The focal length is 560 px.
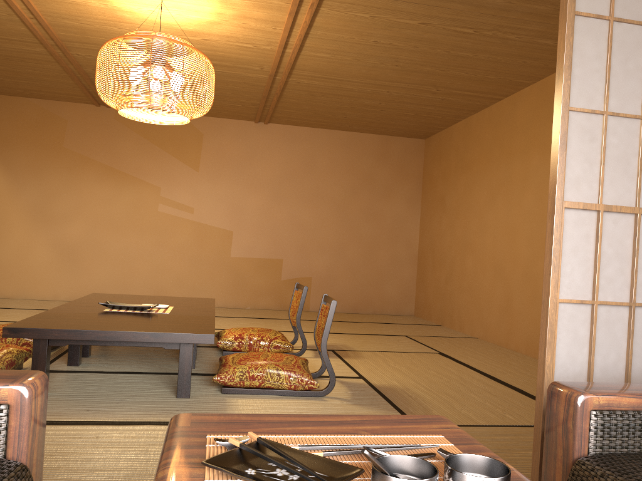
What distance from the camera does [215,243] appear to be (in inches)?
289

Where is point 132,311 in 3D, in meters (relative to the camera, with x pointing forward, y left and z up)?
(3.53, 1.20, -0.38)

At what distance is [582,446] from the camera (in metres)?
1.24

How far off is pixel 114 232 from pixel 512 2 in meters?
5.40

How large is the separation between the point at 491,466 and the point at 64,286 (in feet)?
23.4

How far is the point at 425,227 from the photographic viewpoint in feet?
25.0

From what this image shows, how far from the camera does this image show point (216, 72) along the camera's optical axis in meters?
5.44

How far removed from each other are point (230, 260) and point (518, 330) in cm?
381

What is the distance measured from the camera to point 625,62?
3075 mm

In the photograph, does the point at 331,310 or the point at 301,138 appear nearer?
the point at 331,310

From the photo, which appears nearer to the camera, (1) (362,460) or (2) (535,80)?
(1) (362,460)

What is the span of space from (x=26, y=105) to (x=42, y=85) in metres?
0.79

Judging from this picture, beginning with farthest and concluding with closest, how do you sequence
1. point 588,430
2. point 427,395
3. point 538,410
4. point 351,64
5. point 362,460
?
point 351,64, point 427,395, point 538,410, point 588,430, point 362,460

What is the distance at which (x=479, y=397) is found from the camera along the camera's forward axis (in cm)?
332

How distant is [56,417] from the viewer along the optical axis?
2.47 meters

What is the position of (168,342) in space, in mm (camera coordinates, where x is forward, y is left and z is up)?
(2788, 763, -455)

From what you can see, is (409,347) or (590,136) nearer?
(590,136)

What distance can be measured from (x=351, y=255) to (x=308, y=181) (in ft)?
3.86

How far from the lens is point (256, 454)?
0.77 m

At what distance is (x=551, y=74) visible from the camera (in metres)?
4.88

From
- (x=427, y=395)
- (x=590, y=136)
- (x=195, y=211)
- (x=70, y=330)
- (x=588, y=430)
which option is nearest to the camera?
(x=588, y=430)

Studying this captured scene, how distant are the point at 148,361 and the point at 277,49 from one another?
2707mm

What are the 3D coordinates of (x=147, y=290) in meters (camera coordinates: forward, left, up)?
(7.17, 2.24, -0.51)
